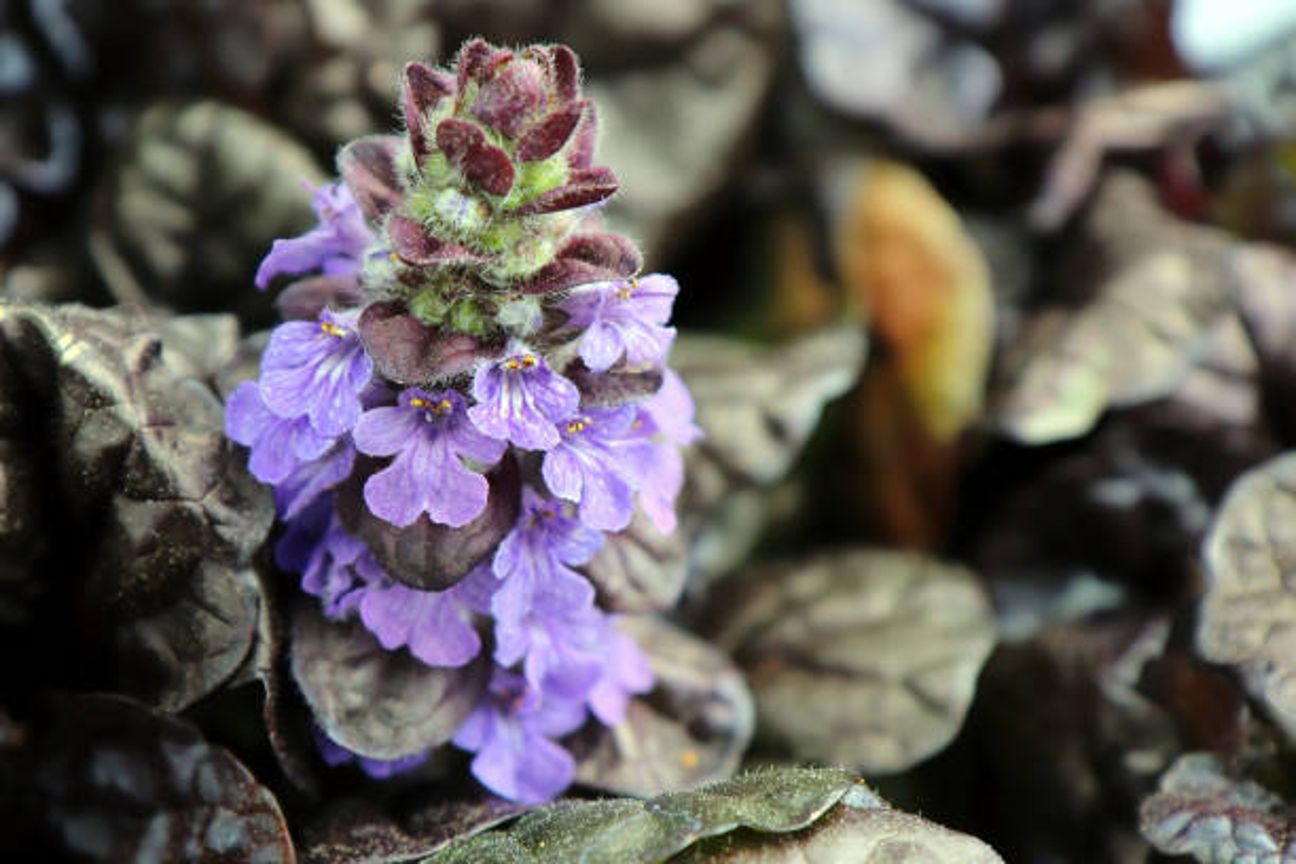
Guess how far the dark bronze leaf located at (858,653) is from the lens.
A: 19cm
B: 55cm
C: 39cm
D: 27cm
A
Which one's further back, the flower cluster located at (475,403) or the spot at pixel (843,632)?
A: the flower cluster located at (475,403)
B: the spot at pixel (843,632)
B
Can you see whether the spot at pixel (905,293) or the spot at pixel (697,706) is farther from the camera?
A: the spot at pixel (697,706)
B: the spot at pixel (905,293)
B
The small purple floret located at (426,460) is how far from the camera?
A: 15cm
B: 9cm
A
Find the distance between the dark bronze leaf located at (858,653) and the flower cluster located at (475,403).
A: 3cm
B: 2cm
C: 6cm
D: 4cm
C
